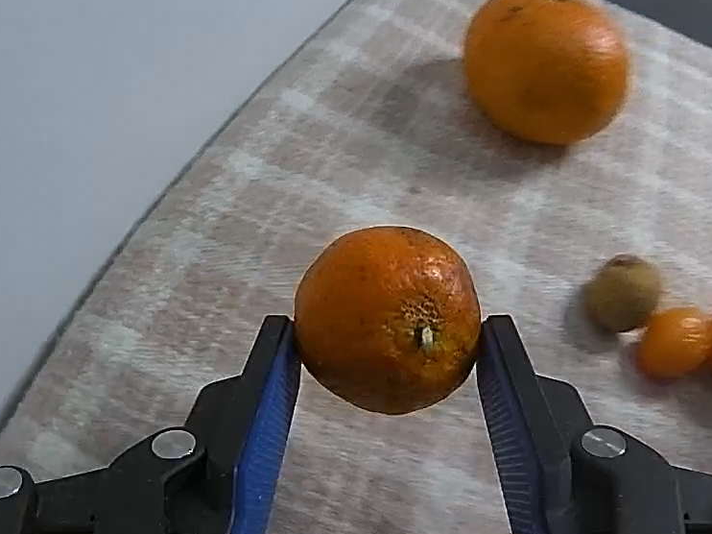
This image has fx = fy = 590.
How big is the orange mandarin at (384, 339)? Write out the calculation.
Physical size ≈ 3.7 cm
Opposite edges: (379, 413), (394, 226)
Size in the image = √((394 - 379)² + (413 - 226)²) = 188 px
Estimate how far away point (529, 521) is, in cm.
6.9
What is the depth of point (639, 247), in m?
0.216
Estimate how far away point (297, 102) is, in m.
0.233
